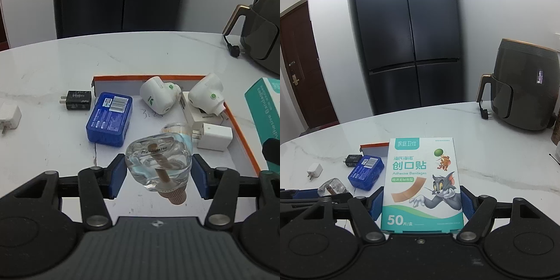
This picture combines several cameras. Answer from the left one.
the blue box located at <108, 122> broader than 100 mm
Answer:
no
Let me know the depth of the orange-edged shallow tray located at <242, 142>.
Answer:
The orange-edged shallow tray located at <242, 142> has a depth from the camera of 309 mm.
